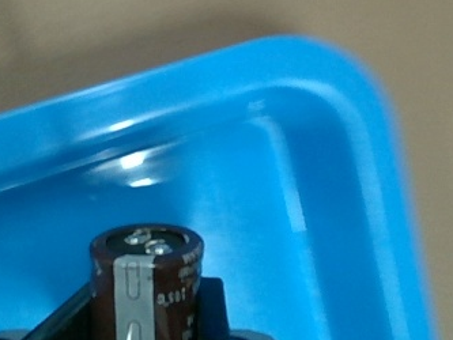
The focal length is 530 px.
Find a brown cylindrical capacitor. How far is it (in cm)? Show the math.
Pixel: (144, 264)
Opposite edges: (93, 336), (195, 336)
Apparent span = 195 - 93 = 102 px
Real span ≈ 2.5 cm
Depth = focal length * real span / apparent span = 530 * 2.5 / 102 = 13.0 cm
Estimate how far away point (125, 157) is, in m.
0.17
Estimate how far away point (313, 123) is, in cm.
16.3
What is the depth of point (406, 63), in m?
0.19
